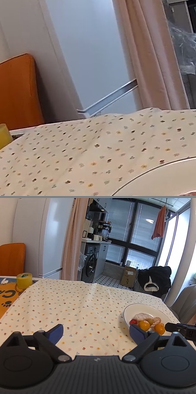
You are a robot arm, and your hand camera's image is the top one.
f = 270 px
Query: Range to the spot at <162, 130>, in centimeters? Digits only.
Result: 44.0
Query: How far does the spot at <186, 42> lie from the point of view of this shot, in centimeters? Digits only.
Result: 141.3
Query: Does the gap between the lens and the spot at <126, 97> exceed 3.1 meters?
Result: No
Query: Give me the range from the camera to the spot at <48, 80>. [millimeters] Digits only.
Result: 1210
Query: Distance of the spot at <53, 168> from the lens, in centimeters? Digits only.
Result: 45.2
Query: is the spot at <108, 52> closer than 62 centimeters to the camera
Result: No
